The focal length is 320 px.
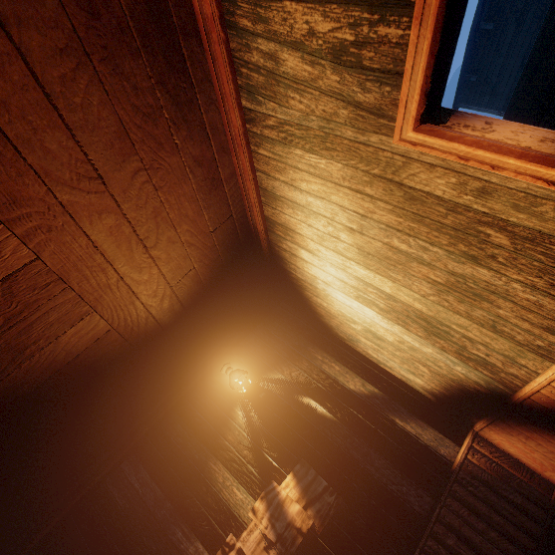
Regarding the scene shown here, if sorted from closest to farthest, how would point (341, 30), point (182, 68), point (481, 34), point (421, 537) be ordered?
point (341, 30), point (182, 68), point (421, 537), point (481, 34)

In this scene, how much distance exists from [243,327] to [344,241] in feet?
7.61

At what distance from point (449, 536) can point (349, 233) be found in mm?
3024

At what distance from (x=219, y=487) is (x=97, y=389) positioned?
1.69 metres

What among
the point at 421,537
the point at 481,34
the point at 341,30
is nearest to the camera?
the point at 341,30

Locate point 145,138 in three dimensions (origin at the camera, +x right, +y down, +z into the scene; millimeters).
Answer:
(-990, -1047, 2444)

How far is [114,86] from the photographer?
6.98 feet

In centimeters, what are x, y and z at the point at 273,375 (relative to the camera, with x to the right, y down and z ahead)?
(-5, 130, 424)

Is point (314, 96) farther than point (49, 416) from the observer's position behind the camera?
No

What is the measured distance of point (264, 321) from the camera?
4773mm

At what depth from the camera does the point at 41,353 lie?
2626 millimetres

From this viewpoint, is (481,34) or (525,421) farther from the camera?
(481,34)

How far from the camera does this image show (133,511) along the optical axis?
3490mm

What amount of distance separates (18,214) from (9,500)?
2838mm

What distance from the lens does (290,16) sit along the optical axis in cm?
191

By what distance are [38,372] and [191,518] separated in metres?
2.17

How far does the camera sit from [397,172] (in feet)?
6.90

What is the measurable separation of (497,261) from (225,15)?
8.15ft

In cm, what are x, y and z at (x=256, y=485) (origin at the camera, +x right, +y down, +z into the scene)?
(-22, 227, 348)

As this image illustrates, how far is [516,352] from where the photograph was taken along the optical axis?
7.87ft

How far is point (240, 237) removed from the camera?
3.82 m

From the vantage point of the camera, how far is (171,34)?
88.1 inches

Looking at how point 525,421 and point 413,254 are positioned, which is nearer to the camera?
point 413,254
